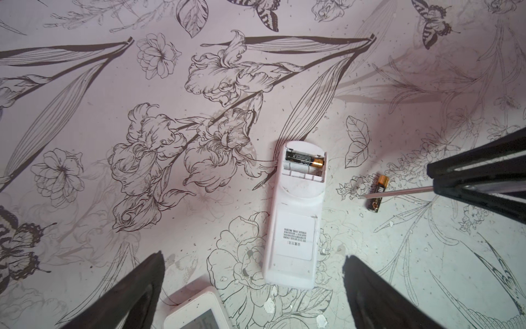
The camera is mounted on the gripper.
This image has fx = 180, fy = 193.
> Alignment check: must the batteries move left or right in the picture to be in line with the fixed gripper?
left
> Is the white remote control at a distance of more than 11 inches from the gripper's fingertips, in a straight line? (Y/N)
N
> Relative to where the batteries is in the frame, is the white remote control up or down?
down
